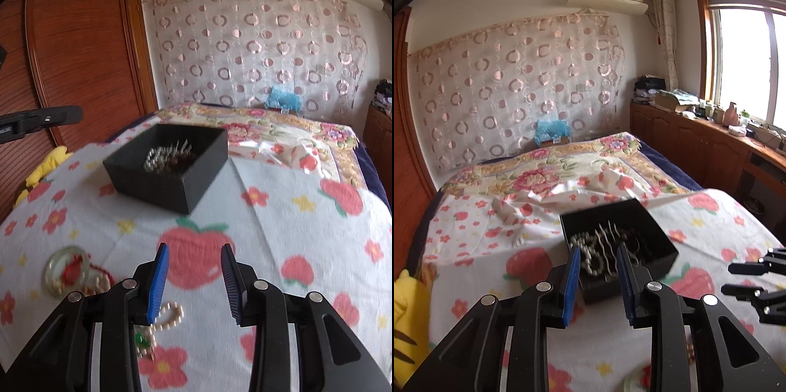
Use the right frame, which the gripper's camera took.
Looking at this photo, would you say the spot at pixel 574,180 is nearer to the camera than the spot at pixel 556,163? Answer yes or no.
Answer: Yes.
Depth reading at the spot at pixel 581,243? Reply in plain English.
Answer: Seen from the camera, the spot at pixel 581,243 lies at a depth of 279 mm.
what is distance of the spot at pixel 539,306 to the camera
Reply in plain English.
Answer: From the look of it, the spot at pixel 539,306 is 62 mm from the camera.
